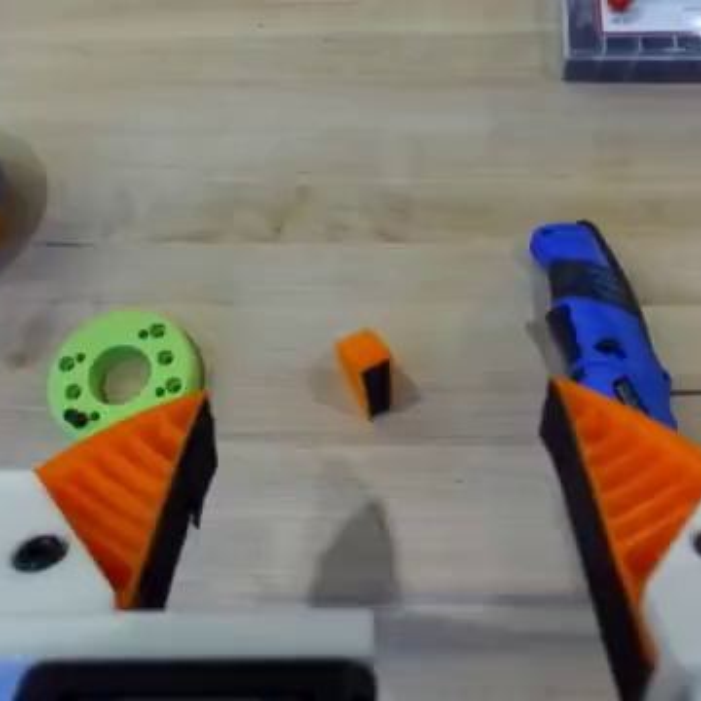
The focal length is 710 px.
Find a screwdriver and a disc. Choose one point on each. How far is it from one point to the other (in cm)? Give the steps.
Screwdriver: pixel (596, 324), depth ≈ 40.7 cm
Disc: pixel (121, 367), depth ≈ 44.8 cm
Offset in the image plane ≈ 28.7 cm
Depth offset = 44.8 − 40.7 = 4.1 cm
Straight-line distance = √(offset in the image plane² + depth offset²) = √(28.7² + 4.1²) = 29.0 cm
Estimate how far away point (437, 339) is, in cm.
44.8
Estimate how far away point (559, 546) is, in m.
0.400
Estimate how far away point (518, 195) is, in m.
0.483
